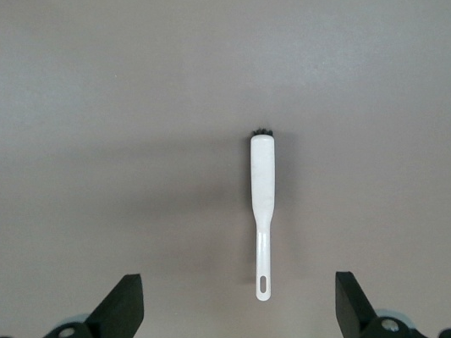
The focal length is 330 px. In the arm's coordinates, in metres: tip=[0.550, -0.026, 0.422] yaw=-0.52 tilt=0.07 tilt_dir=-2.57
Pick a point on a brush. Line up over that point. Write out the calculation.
Brush: pixel (263, 162)
Going straight down, the gripper lands at: (259, 153)
Offset right in the image ≈ 0.005 m
Offset up in the image ≈ -0.013 m
Image right, in the arm's axes = (cos(yaw), sin(yaw)) = (cos(-0.52), sin(-0.52)) = (0.868, -0.497)
Image up, in the arm's axes = (-sin(yaw), cos(yaw)) = (0.497, 0.868)
Move = offset right × image right + offset up × image up = 0.005 × (0.868, -0.497) + (-0.013) × (0.497, 0.868) = (-0.002, -0.014) m
New position = tip + move = (0.550, -0.026) + (-0.002, -0.014) = (0.548, -0.040) m
Distance to move = √((-0.002)² + (-0.014)²) = 0.014 m
Lined up before moving (within 0.02 m)? 0.014 < 0.02, so yes
